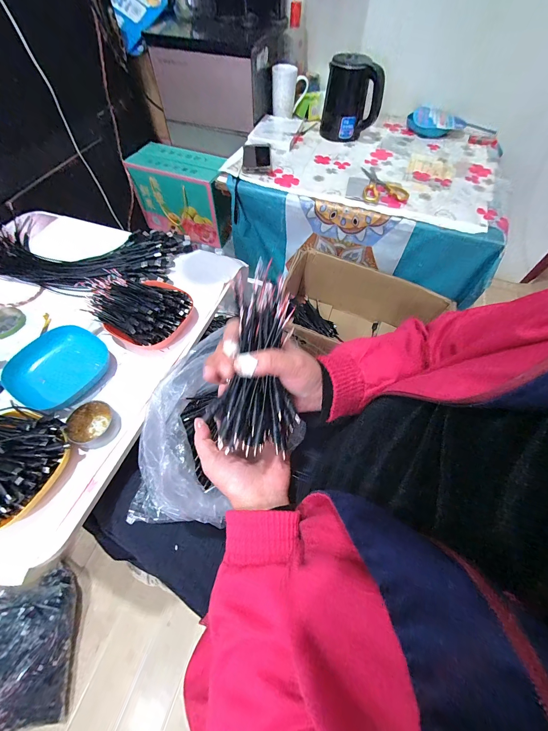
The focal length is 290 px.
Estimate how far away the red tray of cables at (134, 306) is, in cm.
50.3
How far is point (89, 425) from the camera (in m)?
0.40
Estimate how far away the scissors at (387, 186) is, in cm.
74.8
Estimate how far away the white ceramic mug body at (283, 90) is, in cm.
89.3
